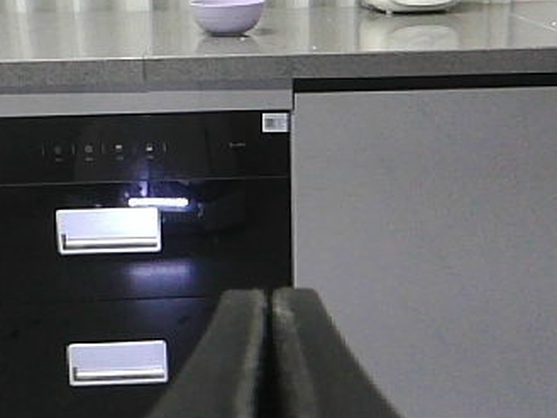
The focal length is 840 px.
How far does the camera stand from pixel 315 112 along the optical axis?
1275 millimetres

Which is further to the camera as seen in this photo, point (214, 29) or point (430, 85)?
point (214, 29)

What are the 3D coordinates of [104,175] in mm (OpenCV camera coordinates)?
(-271, -53, 1303)

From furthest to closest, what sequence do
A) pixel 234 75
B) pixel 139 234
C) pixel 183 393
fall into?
1. pixel 139 234
2. pixel 234 75
3. pixel 183 393

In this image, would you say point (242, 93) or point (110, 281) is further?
point (110, 281)

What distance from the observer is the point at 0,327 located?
1386 millimetres

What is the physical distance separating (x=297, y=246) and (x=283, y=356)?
125.8cm

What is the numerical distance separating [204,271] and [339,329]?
24.6 centimetres

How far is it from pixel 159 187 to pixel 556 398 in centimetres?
76.7

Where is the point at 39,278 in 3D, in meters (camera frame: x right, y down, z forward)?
(-0.383, 0.111, 1.358)

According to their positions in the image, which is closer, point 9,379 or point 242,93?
point 242,93

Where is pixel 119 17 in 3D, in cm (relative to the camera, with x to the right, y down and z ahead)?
(-32.4, -39.1, 168.1)

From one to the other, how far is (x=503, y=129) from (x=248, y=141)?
1.298 ft

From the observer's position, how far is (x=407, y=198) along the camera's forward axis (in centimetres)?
133.0

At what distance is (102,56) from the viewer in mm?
1246

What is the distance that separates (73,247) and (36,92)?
258mm

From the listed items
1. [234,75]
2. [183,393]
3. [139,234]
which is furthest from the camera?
[139,234]

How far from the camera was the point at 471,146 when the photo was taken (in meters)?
1.301

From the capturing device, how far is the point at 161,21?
160.9 cm

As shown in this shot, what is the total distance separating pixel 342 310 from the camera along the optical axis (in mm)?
1398

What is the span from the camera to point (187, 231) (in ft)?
4.397

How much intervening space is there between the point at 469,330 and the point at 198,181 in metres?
0.517

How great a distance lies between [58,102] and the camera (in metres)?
1.258
